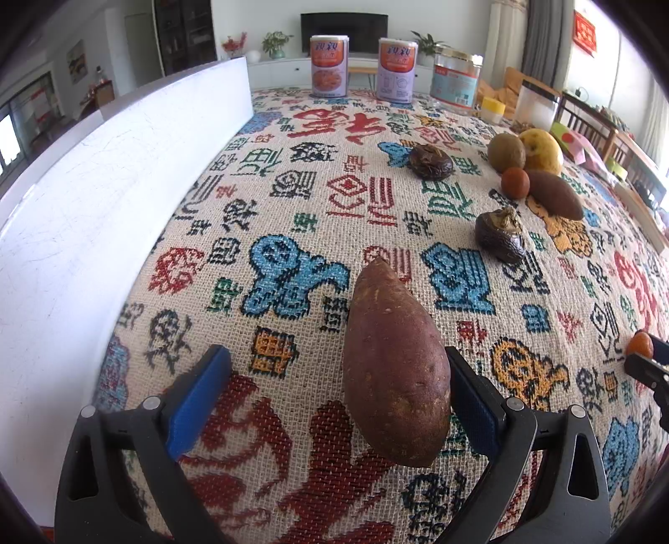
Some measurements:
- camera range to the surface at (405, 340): 8 centimetres.
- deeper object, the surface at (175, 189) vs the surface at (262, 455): The surface at (175, 189).
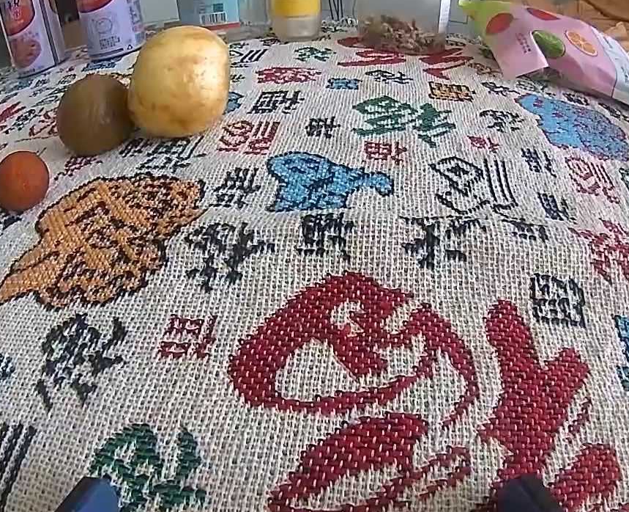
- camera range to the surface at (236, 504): 10 centimetres.
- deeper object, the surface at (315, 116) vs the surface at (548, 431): The surface at (315, 116).
